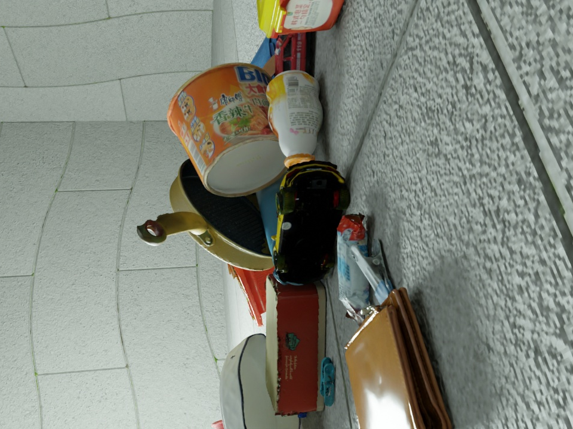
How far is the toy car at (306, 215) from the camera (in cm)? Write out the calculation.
Edge pixels: (315, 160), (307, 284)
Physical span: about 13.1 cm
Span in pixels = sqrt((315 - 307)^2 + (284 - 160)^2) = 124 px
Focal length: about 550 px
Distance = focal length * physical span / span in pixels = 550 * 13.1 / 124 = 58.1 cm
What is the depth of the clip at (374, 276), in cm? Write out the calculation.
Edge pixels: (351, 245), (382, 303)
Physical span: about 5.4 cm
Span in pixels = sqrt((382 - 351)^2 + (303 - 245)^2) = 66 px
Distance = focal length * physical span / span in pixels = 550 * 5.4 / 66 = 45.0 cm
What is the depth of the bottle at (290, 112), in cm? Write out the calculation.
Edge pixels: (288, 70), (303, 162)
Physical span: about 10.6 cm
Span in pixels = sqrt((303 - 288)^2 + (162 - 70)^2) = 93 px
Distance = focal length * physical span / span in pixels = 550 * 10.6 / 93 = 62.7 cm
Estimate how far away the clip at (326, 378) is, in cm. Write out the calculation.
Edge pixels: (327, 356), (326, 406)
Physical span: about 5.8 cm
Span in pixels = sqrt((327 - 326)^2 + (406 - 356)^2) = 50 px
Distance = focal length * physical span / span in pixels = 550 * 5.8 / 50 = 63.8 cm
